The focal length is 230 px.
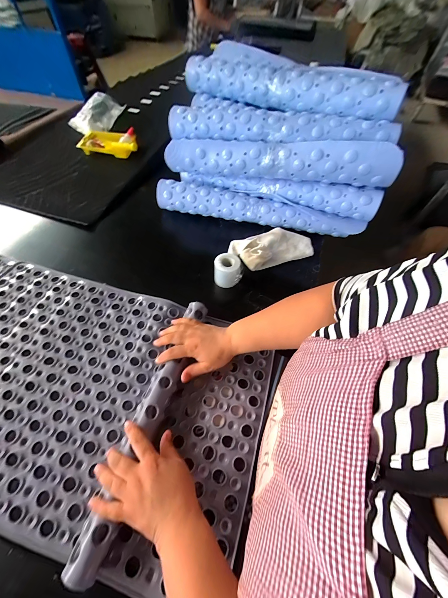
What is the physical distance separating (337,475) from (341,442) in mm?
24

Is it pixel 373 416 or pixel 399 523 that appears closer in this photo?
pixel 399 523

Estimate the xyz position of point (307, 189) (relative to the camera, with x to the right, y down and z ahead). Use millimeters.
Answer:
(240, -314, 670)

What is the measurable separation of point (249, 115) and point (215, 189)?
0.212 meters

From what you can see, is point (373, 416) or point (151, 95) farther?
point (151, 95)

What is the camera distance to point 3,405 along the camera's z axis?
0.434 m

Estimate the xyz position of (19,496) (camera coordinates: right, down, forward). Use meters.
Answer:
(-0.320, 0.308, 0.364)

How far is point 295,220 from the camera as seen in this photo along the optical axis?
0.732 m

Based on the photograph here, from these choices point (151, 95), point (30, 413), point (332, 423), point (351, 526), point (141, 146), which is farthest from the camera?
point (151, 95)

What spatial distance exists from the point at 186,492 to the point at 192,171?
0.789m

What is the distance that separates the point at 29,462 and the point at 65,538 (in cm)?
12.9

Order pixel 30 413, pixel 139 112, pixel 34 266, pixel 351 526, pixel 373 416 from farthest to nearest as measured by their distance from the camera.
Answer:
1. pixel 139 112
2. pixel 34 266
3. pixel 30 413
4. pixel 373 416
5. pixel 351 526

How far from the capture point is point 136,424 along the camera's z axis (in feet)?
1.270

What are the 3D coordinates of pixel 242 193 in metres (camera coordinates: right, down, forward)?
(0.059, -0.341, 0.754)

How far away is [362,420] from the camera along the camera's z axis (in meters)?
0.193

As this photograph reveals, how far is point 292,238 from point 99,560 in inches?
30.63

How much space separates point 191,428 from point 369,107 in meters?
0.843

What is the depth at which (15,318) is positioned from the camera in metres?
0.539

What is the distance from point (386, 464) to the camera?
0.556 ft

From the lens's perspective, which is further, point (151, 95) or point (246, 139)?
point (151, 95)

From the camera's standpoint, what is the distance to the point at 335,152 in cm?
58.2

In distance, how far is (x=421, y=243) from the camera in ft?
4.191

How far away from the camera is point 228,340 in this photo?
44.2 cm
